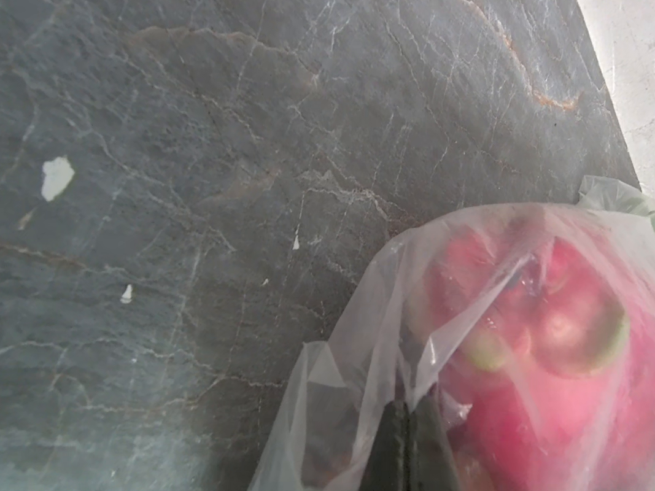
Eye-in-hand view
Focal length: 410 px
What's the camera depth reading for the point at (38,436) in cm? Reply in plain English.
Maybe 12.5 centimeters.

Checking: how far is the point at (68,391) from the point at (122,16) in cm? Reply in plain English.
Around 9.6 centimeters.

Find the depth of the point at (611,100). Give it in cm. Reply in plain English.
Approximately 33.1 centimeters.

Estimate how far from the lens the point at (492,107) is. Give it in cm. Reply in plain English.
I'd estimate 22.5 centimeters.

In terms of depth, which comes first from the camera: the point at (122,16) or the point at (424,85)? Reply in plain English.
Going with the point at (122,16).

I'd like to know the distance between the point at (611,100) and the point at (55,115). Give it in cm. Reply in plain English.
Roughly 40.6 centimeters.

